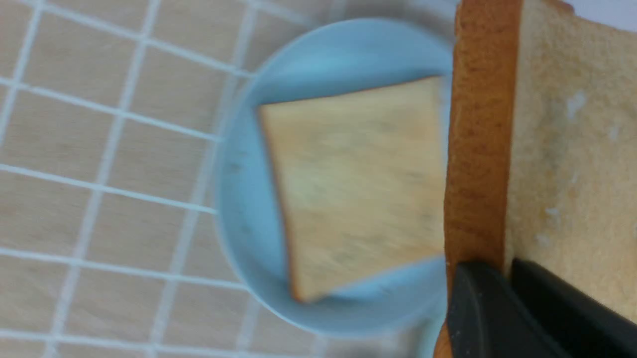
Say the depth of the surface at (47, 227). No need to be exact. Approximately 9 inches.
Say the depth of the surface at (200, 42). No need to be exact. Approximately 10 inches.
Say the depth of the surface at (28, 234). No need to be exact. Approximately 9 inches.
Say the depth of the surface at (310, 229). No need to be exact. Approximately 10 inches.
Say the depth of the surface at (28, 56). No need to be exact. Approximately 9 inches.
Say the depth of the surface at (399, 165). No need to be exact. Approximately 11 inches.
